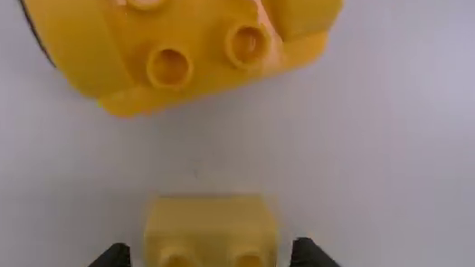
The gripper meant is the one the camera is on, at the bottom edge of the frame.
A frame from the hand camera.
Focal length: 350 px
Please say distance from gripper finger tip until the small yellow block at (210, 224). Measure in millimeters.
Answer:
The small yellow block at (210, 224) is located 15 millimeters from the end effector's fingertips.
